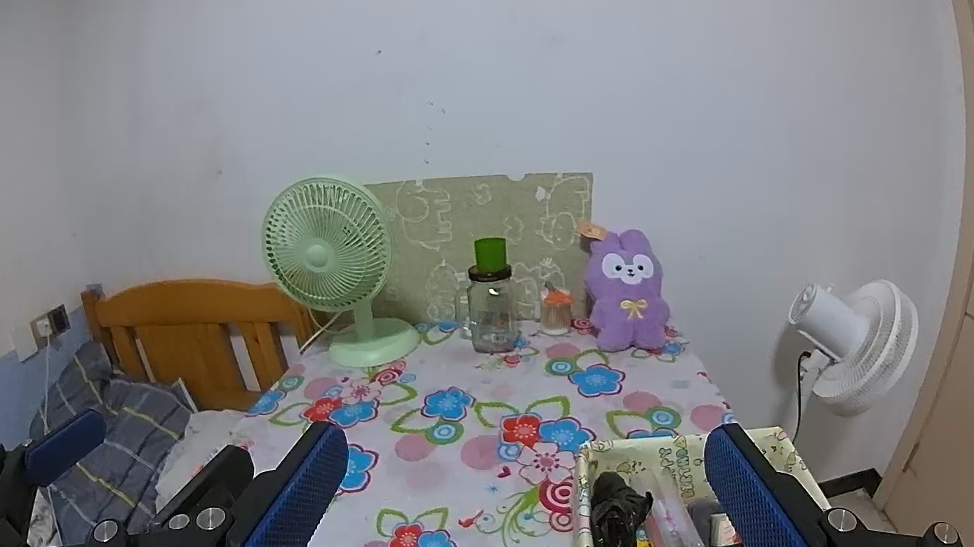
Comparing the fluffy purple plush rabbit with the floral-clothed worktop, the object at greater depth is the fluffy purple plush rabbit.
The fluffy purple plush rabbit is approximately 128 mm in width.
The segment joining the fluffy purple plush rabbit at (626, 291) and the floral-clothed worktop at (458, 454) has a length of 386 mm.
